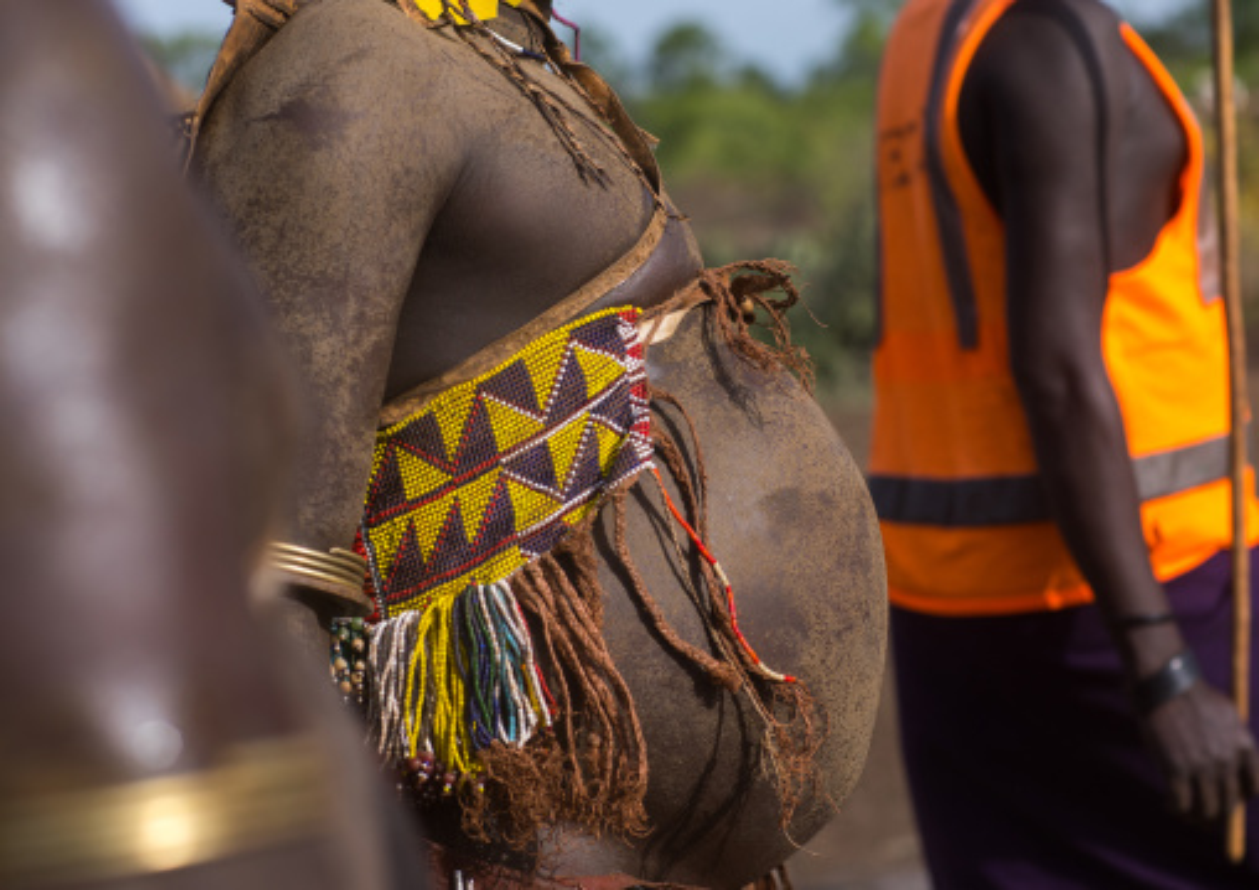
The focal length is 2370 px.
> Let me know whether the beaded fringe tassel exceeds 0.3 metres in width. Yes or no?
no
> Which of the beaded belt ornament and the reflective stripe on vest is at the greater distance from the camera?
The reflective stripe on vest sits farther back.
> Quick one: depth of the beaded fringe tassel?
The beaded fringe tassel sits about 1.40 metres away.
